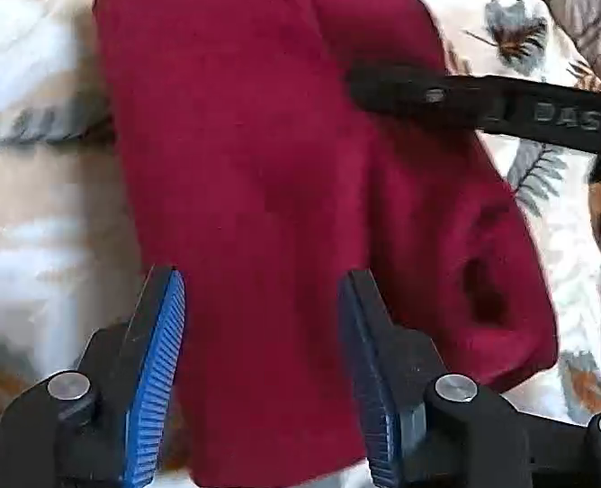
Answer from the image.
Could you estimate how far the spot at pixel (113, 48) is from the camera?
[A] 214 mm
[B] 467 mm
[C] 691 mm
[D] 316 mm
[A] 214 mm
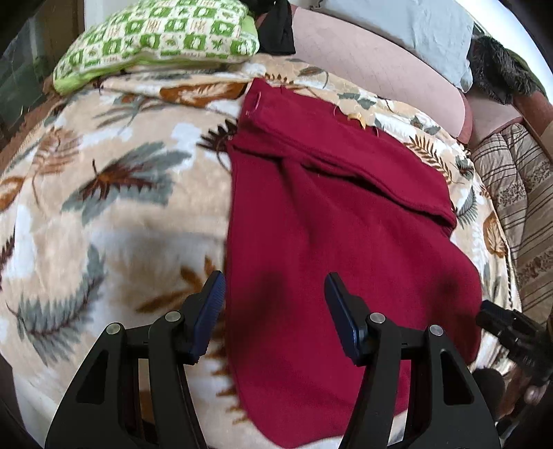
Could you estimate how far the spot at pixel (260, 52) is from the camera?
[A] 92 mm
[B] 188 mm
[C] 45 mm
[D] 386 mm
[D] 386 mm
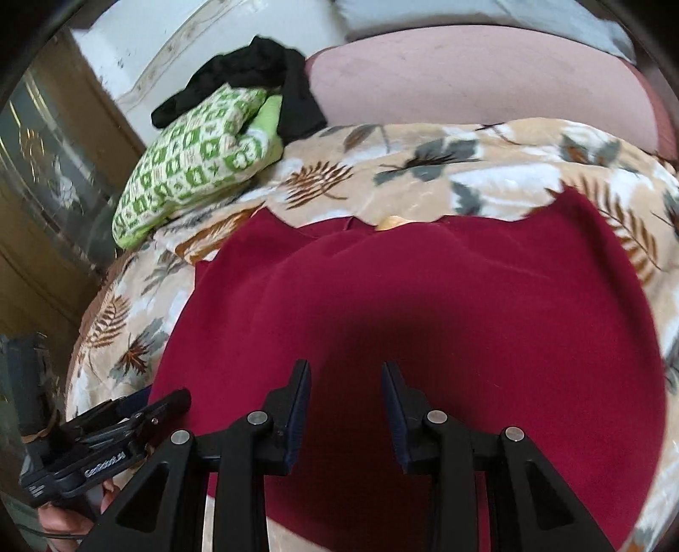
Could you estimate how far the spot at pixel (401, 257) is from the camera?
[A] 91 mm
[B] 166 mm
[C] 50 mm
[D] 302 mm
[B] 166 mm
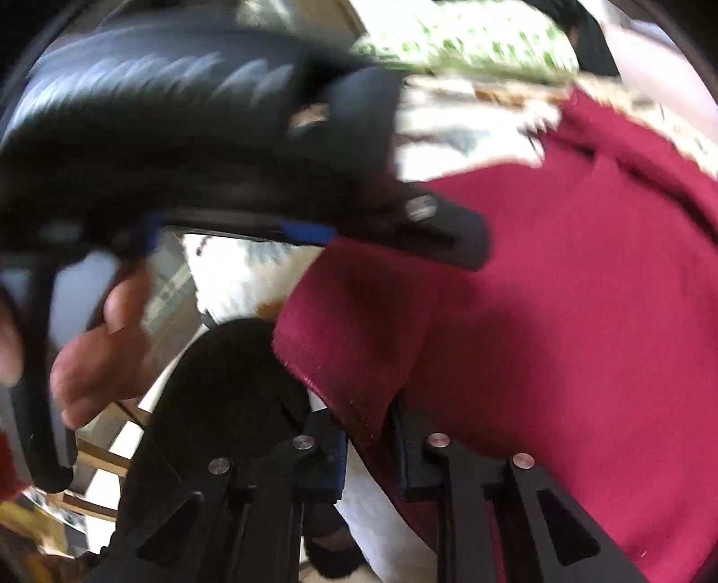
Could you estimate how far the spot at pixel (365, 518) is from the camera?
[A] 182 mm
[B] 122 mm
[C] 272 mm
[B] 122 mm
